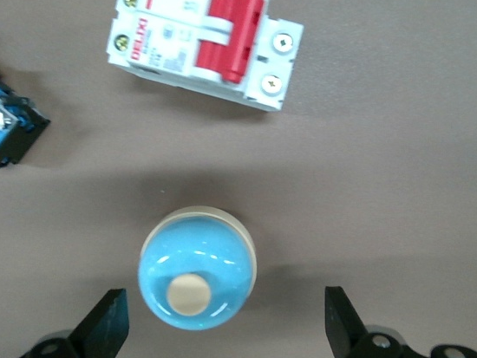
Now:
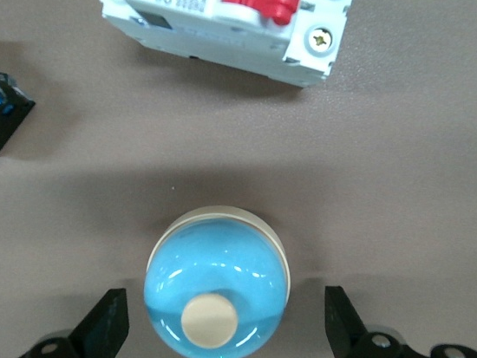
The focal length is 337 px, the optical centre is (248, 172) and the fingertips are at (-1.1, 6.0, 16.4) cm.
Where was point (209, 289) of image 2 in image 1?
[190, 271]
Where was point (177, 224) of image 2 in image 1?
[166, 220]
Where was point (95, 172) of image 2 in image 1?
[99, 178]
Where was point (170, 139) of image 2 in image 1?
[160, 152]
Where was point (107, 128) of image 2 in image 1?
[109, 142]
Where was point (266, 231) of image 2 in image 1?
[237, 226]
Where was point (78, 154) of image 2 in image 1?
[85, 163]
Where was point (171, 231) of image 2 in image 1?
[160, 226]
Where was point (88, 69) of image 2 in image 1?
[94, 95]
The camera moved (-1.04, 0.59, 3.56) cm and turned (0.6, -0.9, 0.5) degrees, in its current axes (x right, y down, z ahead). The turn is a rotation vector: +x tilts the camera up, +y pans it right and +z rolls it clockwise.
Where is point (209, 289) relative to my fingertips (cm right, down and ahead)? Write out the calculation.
In image 1: (190, 271)
Lens distortion: small
Without the rotation = (190, 271) rotated by (-0.6, 0.9, -0.5) degrees = (196, 275)
Disparity in y = 275 − 289 = -14 px
Pixels from centre = 275 − 172 = 103 px
Depth = (focal length × move down − pixels from centre × move ahead) / disparity = (337 × 0.59 − 103 × 3.56) / (-14) = (198.83 − 366.68) / (-14) = -167.85 / (-14) = 12.0 cm
Right of the camera = (x − centre x) × depth / focal length = (209 − 248) × 12.0 / 337 = -1.4 cm
Down from the camera = (y − centre y) × depth / focal length = (289 − 172) × 12.0 / 337 = 4.2 cm
Offset = (right, down, depth) − fingertips = (-1.4, 4.2, 12.0) − (-1.1, 6.0, 16.4) = (-0.3, -1.8, -4.4) cm
Would closing now pinch that exact spot? no
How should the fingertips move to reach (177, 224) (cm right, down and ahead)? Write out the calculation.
In image 1: (166, 220)
Lens distortion: small
Without the rotation = (166, 220) rotated by (-0.6, 0.9, -0.5) degrees = (172, 224)
Disparity in x = 172 − 177 = -5 px, too small to triangulate
Depth ≈ 14.6 cm
Right of the camera = (x − centre x) × depth / focal length = (177 − 248) × 14.6 / 337 = -3.1 cm
Down from the camera = (y − centre y) × depth / focal length = (224 − 172) × 14.6 / 337 = 2.3 cm
Offset = (right, down, depth) − fingertips = (-3.1, 2.3, 14.6) − (-1.1, 6.0, 16.4) = (-2.0, -3.7, -1.8) cm
Would closing now pinch that exact spot? no
